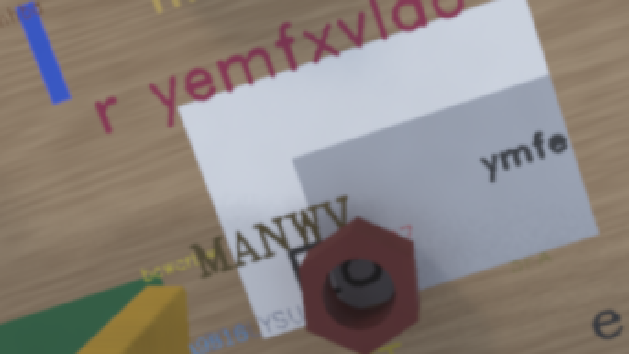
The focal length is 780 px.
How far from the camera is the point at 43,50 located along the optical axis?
0.631 ft

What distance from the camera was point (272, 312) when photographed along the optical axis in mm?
196

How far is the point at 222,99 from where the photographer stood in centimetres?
18.8

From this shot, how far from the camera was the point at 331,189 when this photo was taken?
0.188 meters

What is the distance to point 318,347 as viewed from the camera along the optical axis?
0.196m

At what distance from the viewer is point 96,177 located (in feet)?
0.644

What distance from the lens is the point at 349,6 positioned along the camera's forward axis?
0.179 meters

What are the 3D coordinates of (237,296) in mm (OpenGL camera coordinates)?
(-18, -29, -197)

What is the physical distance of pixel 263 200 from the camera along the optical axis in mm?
191
